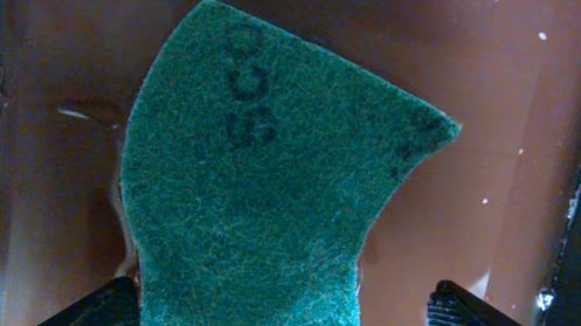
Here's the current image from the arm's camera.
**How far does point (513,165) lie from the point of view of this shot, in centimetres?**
Approximately 12.2 cm.

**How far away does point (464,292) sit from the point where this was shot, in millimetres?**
It's about 84 mm away.

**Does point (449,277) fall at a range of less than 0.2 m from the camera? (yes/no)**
yes

